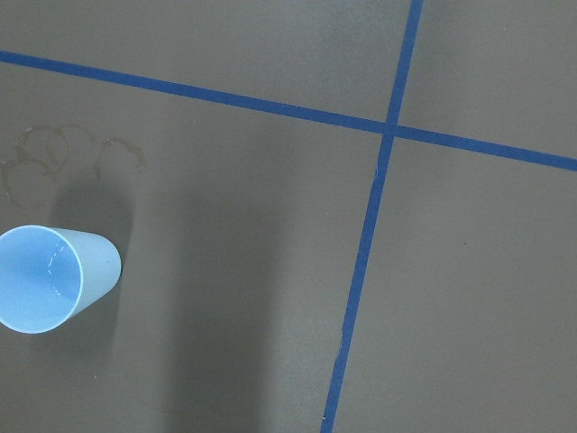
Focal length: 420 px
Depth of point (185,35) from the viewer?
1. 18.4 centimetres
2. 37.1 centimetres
2
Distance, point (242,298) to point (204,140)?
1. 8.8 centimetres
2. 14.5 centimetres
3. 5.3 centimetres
2
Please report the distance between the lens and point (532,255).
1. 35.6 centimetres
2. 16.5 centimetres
1
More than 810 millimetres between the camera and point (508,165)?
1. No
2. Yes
1
